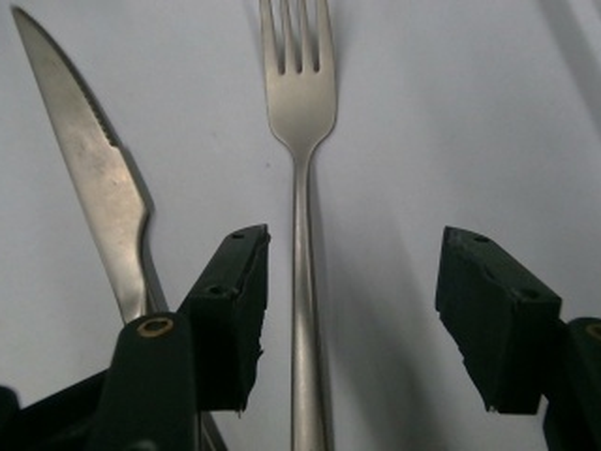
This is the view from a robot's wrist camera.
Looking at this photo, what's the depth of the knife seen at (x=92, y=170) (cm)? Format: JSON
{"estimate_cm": 14.2}
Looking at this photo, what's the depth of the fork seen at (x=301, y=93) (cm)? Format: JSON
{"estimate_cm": 13.7}
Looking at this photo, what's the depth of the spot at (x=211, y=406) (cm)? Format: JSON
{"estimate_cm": 7.3}
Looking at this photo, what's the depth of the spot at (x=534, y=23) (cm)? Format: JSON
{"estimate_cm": 12.9}
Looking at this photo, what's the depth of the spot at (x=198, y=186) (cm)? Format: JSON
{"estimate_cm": 13.8}
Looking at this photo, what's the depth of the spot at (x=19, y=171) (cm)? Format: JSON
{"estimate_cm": 14.8}
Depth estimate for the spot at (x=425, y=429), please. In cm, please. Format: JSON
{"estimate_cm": 12.1}
